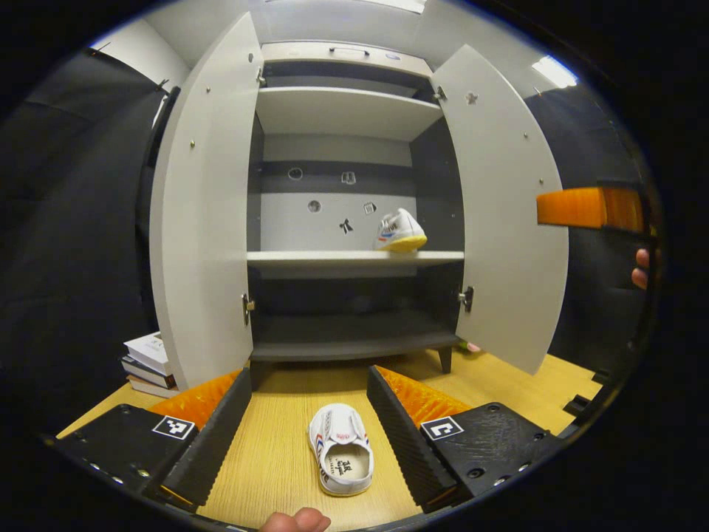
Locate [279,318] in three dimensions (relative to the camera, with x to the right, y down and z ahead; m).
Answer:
(-0.197, 0.159, 0.592)

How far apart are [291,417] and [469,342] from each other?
0.404 metres

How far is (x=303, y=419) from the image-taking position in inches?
13.80

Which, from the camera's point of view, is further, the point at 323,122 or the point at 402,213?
the point at 323,122

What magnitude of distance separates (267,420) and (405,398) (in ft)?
1.252

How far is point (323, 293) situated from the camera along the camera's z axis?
0.666 meters

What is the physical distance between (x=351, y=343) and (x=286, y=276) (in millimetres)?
295

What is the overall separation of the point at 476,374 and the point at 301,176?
0.777 metres

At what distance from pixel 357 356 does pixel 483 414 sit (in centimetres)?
37.6

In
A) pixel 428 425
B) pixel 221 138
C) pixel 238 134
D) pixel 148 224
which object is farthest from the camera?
pixel 148 224

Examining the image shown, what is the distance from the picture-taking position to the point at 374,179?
0.679 meters

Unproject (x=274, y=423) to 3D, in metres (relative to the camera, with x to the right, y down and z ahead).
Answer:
(-0.133, 0.332, 0.327)

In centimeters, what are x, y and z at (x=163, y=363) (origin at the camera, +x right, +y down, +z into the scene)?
(-38.8, 23.6, 33.2)

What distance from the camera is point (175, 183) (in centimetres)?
15.1

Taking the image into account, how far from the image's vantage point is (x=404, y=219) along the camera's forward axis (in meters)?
0.407

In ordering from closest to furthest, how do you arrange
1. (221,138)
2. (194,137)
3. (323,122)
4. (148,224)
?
(194,137), (221,138), (323,122), (148,224)

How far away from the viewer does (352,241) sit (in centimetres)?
68.7

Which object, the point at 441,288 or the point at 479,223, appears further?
the point at 441,288

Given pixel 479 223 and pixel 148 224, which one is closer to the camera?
pixel 479 223

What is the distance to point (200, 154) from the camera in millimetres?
190

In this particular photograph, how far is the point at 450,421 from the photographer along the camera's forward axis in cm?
7.3

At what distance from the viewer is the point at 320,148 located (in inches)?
24.90

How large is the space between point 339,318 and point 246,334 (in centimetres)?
28.9
